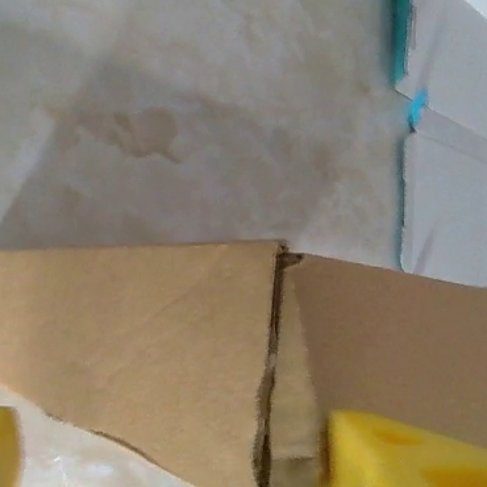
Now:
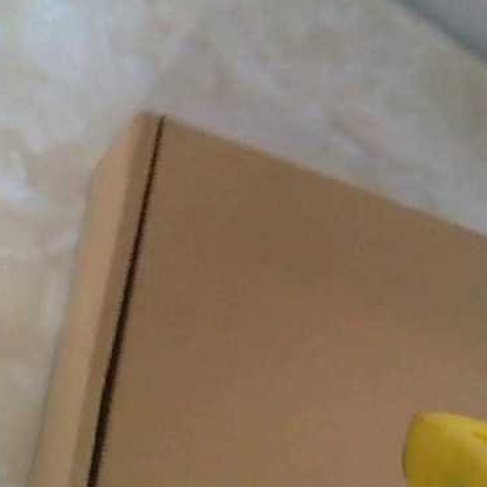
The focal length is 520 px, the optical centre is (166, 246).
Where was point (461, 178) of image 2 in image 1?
out of view
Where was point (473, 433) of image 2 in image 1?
on the gripper
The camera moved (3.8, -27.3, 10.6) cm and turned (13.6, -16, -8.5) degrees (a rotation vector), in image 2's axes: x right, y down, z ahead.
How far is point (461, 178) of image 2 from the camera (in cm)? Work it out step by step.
Same point in image 1: out of view, so can't triangulate
Depth ≈ 25.8 cm
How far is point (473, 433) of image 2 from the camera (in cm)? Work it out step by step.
Same point in image 1: it moves with the camera, so can't triangulate
Depth ≈ 8.0 cm
